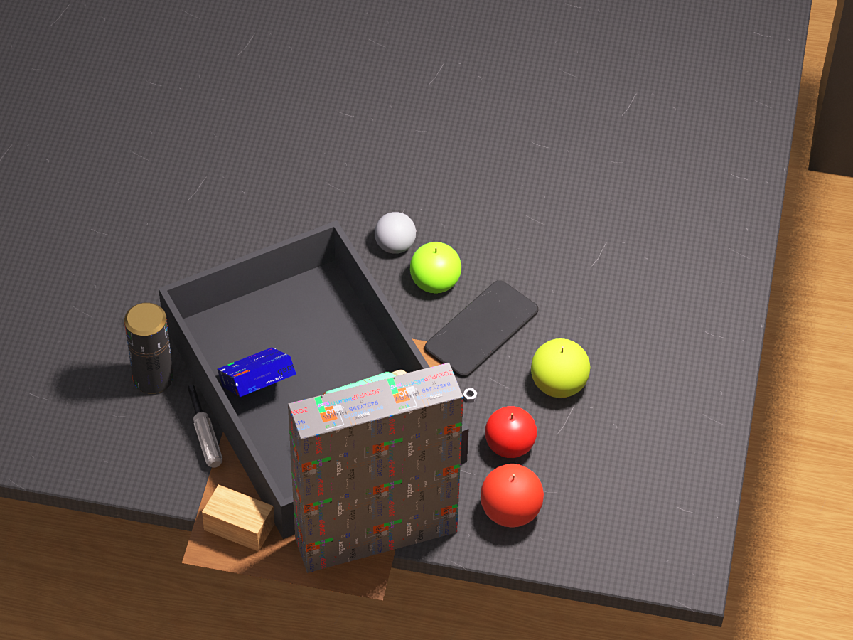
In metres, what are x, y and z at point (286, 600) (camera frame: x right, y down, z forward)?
(-0.214, 0.427, 3.608)

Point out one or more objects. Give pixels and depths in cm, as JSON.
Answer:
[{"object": "box", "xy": [256, 371], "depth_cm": 303.0}, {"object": "screwdriver", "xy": [205, 432], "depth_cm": 303.5}]

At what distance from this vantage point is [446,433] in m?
2.788

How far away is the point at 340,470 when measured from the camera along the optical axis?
277.7 cm

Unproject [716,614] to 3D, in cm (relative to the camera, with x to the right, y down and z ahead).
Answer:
(35.7, 36.1, 290.9)

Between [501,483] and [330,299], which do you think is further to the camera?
[330,299]

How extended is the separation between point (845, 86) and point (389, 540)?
4.707ft

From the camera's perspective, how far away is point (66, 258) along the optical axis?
10.602 ft

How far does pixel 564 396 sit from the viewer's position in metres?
3.075

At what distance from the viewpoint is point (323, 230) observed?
317.1 cm

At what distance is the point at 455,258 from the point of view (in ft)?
10.408

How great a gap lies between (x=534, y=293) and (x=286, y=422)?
39.3 centimetres

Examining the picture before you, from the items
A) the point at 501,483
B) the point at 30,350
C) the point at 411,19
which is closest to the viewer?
the point at 501,483

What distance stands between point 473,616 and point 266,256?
750mm

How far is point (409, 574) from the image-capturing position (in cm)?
363.9

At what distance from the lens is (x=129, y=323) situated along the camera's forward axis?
299.8 centimetres

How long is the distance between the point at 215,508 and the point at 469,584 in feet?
2.566

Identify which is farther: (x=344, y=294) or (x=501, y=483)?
(x=344, y=294)
